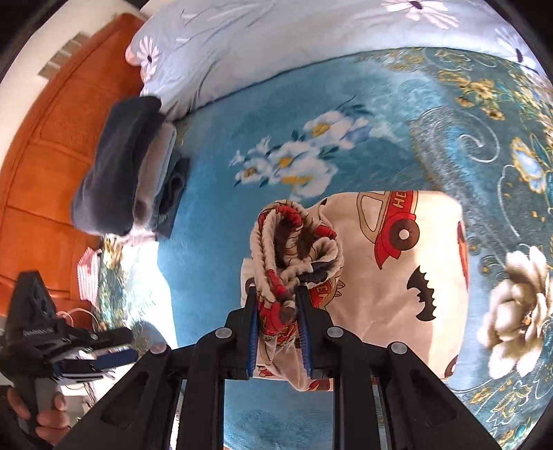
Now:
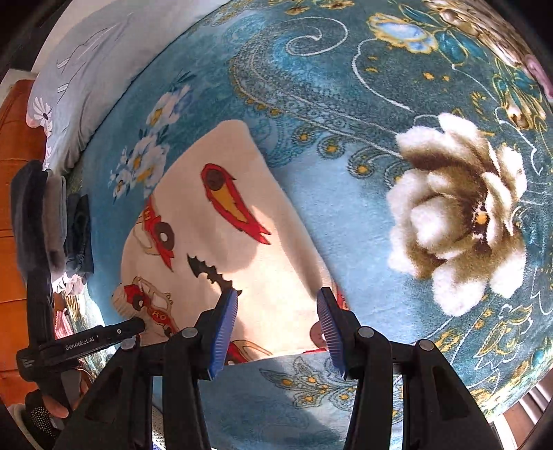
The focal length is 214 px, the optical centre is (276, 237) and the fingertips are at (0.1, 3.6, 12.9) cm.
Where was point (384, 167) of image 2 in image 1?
[495, 272]
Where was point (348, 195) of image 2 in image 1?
[473, 284]
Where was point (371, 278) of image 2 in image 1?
[465, 341]
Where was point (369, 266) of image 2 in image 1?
[466, 333]
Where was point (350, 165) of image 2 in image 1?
[480, 264]
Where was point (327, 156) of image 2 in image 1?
[470, 251]
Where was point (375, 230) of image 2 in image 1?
[478, 311]
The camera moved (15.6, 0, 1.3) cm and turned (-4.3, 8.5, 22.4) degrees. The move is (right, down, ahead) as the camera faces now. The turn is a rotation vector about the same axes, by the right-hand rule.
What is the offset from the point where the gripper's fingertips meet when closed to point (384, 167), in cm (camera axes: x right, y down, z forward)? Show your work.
Match in image 1: (495, 272)
Lens distortion: too large to triangulate
Estimated depth: about 11.0 cm
Right of the camera: about 6.4 cm
Down from the camera: about -4.2 cm
From the fingertips = (right, down, depth) - fingertips = (6.4, -4.2, 11.0) - (0.1, 3.6, 12.9) = (6.3, -7.8, -1.9) cm
If I closed now, would that point be between the fingertips? no
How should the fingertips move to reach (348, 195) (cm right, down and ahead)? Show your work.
Match in image 1: (473, 284)
Lens distortion: too large to triangulate
Estimated depth: about 11.9 cm
Right of the camera: about 4.3 cm
Down from the camera: about -2.5 cm
From the fingertips = (right, down, depth) - fingertips = (4.3, -2.5, 11.9) - (0.1, 3.6, 12.9) = (4.2, -6.1, -1.0) cm
If I closed now, would that point be between the fingertips? no
